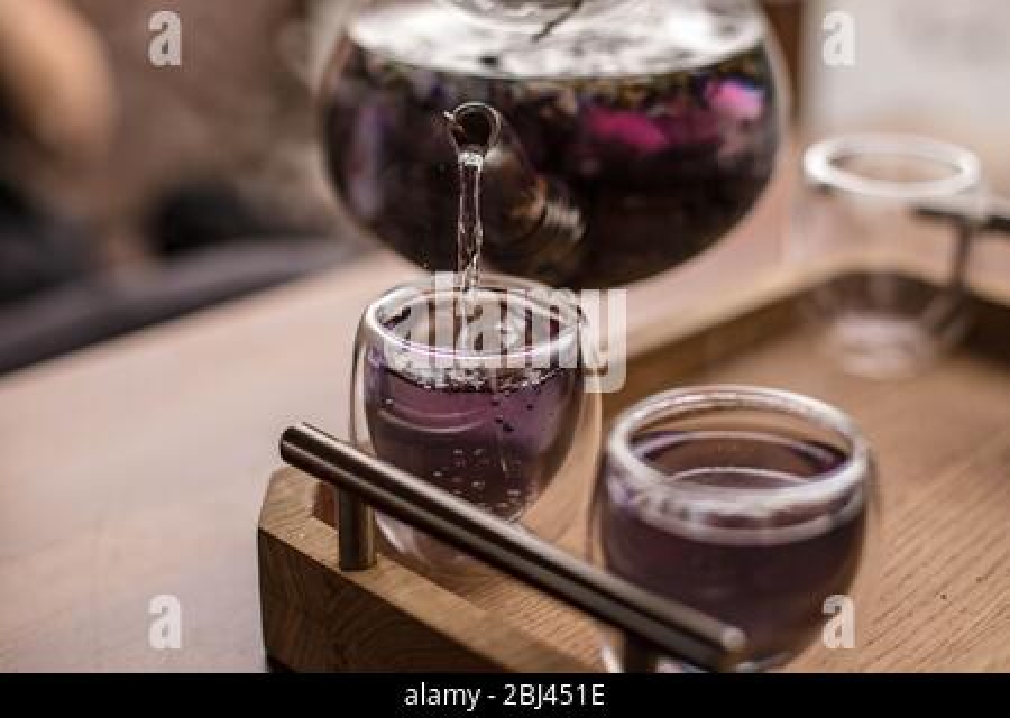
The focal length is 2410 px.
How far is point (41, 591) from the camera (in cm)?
66.4
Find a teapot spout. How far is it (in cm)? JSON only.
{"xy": [519, 200], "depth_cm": 66.4}
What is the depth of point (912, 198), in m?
0.780
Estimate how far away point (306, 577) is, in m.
0.605
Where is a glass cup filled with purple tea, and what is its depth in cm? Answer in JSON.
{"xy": [476, 400], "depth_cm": 59.8}
